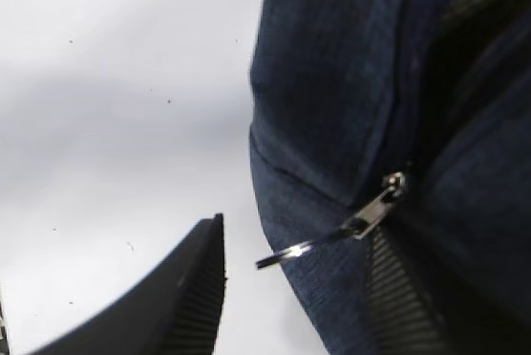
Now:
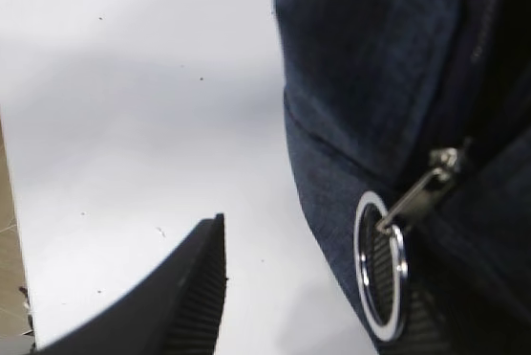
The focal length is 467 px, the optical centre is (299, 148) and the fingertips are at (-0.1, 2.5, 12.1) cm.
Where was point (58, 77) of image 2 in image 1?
[30, 98]
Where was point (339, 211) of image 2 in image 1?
[296, 228]
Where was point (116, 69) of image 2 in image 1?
[87, 90]
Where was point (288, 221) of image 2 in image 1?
[250, 233]
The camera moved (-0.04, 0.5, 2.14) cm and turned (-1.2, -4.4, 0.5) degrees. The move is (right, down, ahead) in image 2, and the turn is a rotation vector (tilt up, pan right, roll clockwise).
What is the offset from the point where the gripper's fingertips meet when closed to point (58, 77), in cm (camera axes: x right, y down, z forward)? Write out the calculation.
Match in image 1: (30, 98)
Lens distortion: small
With the camera's turn undone = (30, 98) rotated by (1.2, 4.4, -0.5) degrees = (75, 92)
Disparity in x = 75 - 58 = 17 px
Pixels from centre = 75 - 299 = -224 px
Depth = (focal length × move right - pixels from centre × move ahead) / disparity = (467 × (-0.04) - (-224) × 2.14) / 17 = (-18.68 - (-479.36)) / 17 = 460.68 / 17 = 27.1 cm
Right of the camera ≈ -13.8 cm
Down from the camera ≈ -4.0 cm
From the fingertips = (right, down, depth) - fingertips = (-13.8, -4.0, 27.1) - (-0.1, 2.5, 12.1) = (-13.7, -6.5, 15.0) cm
If I closed now, would that point be between the fingertips? no
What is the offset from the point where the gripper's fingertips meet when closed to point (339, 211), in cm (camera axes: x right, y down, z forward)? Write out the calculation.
Match in image 1: (296, 228)
Lens distortion: small
With the camera's turn undone = (296, 228) rotated by (1.2, 4.4, -0.5) degrees = (333, 218)
Disparity in y = 218 - 211 = 7 px, too small to triangulate
Estimated depth ≈ 12.9 cm
Right of the camera = (x - centre x) × depth / focal length = (339 - 299) × 12.9 / 467 = 1.1 cm
Down from the camera = (y - centre y) × depth / focal length = (211 - 148) × 12.9 / 467 = 1.7 cm
From the fingertips = (right, down, depth) - fingertips = (1.1, 1.7, 12.9) - (-0.1, 2.5, 12.1) = (1.2, -0.8, 0.8) cm
If I closed now, would that point be between the fingertips? maybe
